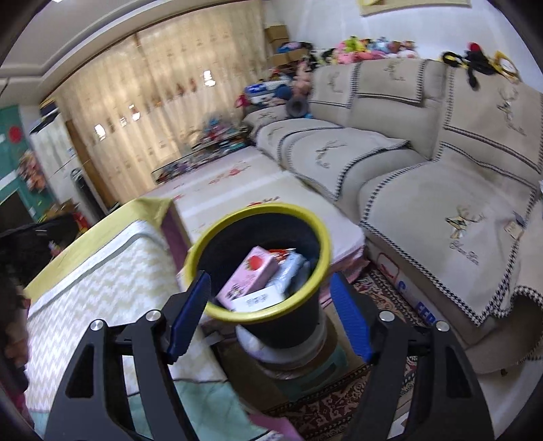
Measured from the camera, the farther of the spot at pixel (216, 267) and the spot at pixel (155, 161) is the spot at pixel (155, 161).
Of the pair the spot at pixel (346, 64) and the spot at pixel (326, 208), the one farther out is the spot at pixel (346, 64).
The depth of the spot at pixel (258, 121) is 185.3 cm.
Measured from the camera, the spot at pixel (183, 311) is 7.7 cm away.
The camera depth at the spot at pixel (145, 228) is 36.0 cm.
